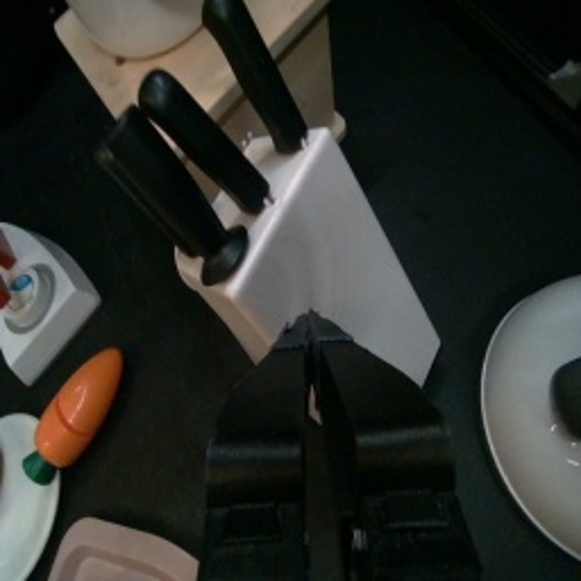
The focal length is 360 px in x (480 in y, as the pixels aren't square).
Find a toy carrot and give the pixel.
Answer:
(73, 409)

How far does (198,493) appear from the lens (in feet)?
0.854

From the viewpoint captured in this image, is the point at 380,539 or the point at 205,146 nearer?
the point at 380,539

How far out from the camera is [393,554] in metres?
0.064

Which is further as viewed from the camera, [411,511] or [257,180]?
[257,180]

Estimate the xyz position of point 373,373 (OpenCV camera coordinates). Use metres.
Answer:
(0.021, 0.017, 0.094)

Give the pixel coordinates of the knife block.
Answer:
[307, 239]

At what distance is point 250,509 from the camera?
70mm

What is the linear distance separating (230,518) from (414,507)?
36mm

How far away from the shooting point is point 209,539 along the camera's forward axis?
6.7 cm

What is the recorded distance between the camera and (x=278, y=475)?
0.070 m

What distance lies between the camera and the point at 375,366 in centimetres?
9.7

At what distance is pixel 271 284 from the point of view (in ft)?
0.496

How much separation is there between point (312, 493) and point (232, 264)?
0.154 meters

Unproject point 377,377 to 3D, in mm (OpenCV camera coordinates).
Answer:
(22, 17, 92)

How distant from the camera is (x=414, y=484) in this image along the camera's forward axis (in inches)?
2.78

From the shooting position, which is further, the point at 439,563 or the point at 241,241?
the point at 241,241

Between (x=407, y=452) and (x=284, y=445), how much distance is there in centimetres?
2.5

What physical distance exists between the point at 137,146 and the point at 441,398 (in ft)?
0.698
